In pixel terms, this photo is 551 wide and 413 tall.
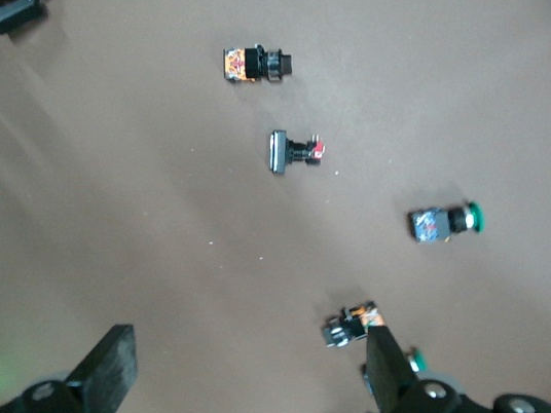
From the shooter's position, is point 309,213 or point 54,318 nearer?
point 309,213

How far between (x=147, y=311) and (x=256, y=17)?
406 mm

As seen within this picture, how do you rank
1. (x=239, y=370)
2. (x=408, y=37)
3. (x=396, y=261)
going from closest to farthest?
(x=408, y=37) → (x=396, y=261) → (x=239, y=370)

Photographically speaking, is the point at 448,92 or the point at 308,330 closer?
the point at 448,92

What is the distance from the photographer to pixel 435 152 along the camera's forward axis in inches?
18.87

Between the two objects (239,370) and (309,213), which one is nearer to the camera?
(309,213)

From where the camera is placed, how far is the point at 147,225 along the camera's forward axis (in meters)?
0.523

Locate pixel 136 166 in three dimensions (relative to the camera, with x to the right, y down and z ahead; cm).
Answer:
(-17.9, -5.1, 51.0)

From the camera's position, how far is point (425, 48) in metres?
0.460

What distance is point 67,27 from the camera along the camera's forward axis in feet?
1.595

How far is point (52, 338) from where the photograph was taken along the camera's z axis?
56.3 centimetres

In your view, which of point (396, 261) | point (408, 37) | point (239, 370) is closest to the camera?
point (408, 37)

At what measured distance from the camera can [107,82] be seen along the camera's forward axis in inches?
19.45

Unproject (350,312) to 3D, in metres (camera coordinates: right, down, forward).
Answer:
(0.095, 0.135, 0.510)

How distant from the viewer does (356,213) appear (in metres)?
0.499

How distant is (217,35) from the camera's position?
1.555 ft

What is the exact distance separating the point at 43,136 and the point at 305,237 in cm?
36.6

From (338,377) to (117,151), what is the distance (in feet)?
1.373

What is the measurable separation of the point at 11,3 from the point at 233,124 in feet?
0.953

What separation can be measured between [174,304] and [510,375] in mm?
453

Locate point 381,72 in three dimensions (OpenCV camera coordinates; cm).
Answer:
(12.6, -16.0, 46.8)

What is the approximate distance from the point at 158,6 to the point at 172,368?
0.476m

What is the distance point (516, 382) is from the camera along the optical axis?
52.3 centimetres
